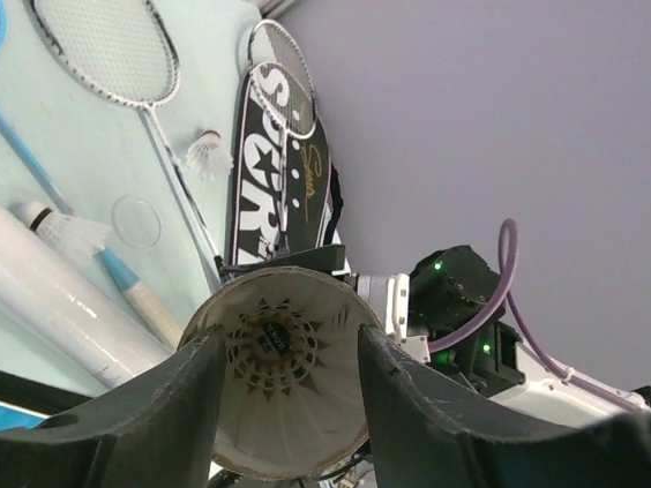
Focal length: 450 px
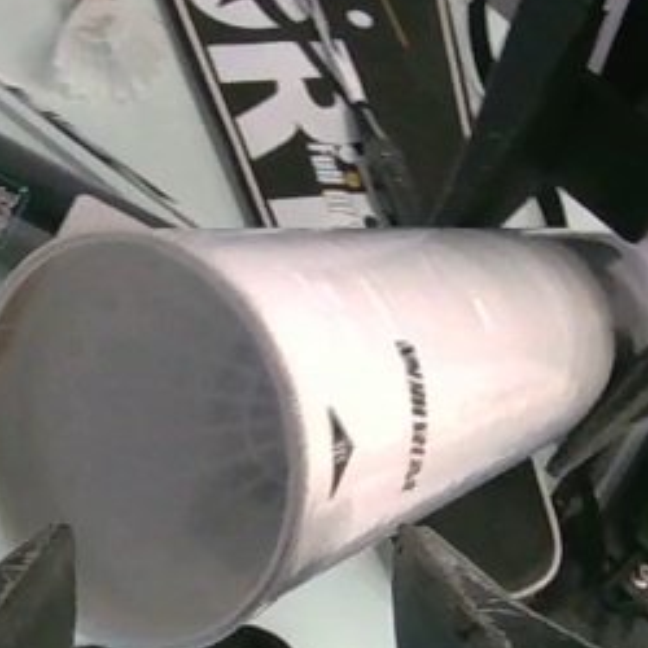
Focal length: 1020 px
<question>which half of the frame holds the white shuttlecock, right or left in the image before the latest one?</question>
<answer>Left.</answer>
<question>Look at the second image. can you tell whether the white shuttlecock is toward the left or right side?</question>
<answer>Left.</answer>
